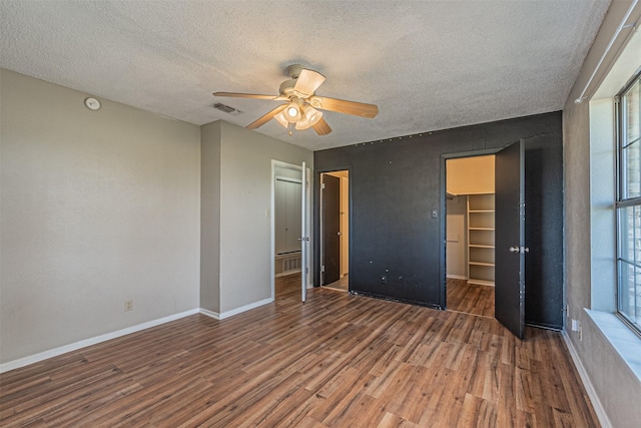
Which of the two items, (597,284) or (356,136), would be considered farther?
(356,136)

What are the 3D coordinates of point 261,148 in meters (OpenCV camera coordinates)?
(-0.86, -0.95, 4.19)

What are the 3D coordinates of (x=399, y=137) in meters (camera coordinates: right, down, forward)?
(1.19, -1.15, 4.32)

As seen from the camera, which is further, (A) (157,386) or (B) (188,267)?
(B) (188,267)

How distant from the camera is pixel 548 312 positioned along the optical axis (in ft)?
10.6

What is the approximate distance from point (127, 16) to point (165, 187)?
207 cm

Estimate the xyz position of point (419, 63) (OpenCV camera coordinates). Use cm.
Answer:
(77, -118, 225)

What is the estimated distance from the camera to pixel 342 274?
6.06 metres

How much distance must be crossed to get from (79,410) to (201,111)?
2.87 meters

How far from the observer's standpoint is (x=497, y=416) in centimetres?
182

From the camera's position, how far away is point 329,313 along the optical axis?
149 inches

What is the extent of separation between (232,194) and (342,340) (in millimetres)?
2211

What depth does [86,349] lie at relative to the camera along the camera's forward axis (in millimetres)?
2754

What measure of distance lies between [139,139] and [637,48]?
13.4ft

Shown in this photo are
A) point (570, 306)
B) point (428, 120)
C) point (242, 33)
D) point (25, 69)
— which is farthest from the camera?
point (428, 120)

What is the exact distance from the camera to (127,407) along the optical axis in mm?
1928

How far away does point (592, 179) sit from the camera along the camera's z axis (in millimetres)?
2109

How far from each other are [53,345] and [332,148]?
4.29m

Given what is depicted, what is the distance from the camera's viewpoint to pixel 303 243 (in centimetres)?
434

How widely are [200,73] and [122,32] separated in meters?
0.61

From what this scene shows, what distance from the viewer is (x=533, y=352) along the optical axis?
2678 millimetres

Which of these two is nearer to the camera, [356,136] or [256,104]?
[256,104]

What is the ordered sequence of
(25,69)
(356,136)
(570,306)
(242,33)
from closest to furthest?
(242,33) < (25,69) < (570,306) < (356,136)
